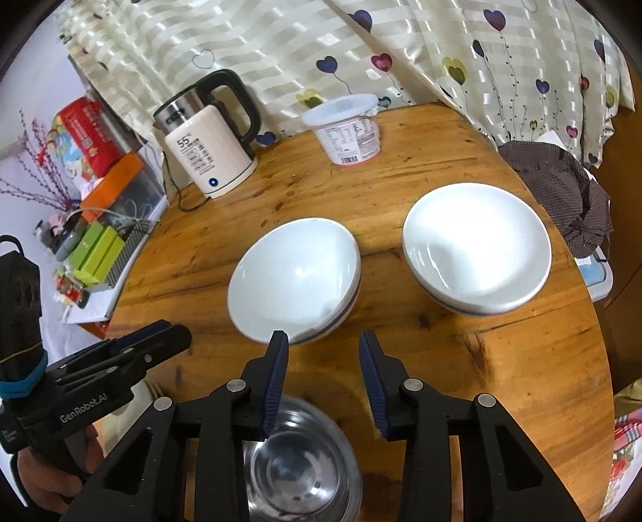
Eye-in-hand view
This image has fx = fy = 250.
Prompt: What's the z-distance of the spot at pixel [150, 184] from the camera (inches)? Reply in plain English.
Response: The distance from the camera to the spot at pixel [150, 184] is 26.9 in.

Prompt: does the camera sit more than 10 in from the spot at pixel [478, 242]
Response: no

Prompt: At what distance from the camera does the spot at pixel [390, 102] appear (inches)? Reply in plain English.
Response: The spot at pixel [390, 102] lies at roughly 19.8 in from the camera.

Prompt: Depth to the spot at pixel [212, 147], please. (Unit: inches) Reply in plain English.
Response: The depth at the spot at pixel [212, 147] is 16.2 in.

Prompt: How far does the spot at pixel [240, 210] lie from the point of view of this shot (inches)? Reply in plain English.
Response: The spot at pixel [240, 210] has a depth from the camera of 16.0 in.

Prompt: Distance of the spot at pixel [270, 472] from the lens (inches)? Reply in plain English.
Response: In this image, the depth of the spot at pixel [270, 472] is roughly 5.6 in.

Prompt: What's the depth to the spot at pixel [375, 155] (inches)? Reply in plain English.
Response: The spot at pixel [375, 155] sits 14.2 in from the camera.

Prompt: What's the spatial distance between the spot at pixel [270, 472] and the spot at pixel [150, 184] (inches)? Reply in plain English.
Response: The 3D distance between the spot at pixel [270, 472] and the spot at pixel [150, 184] comes to 34.8 in.

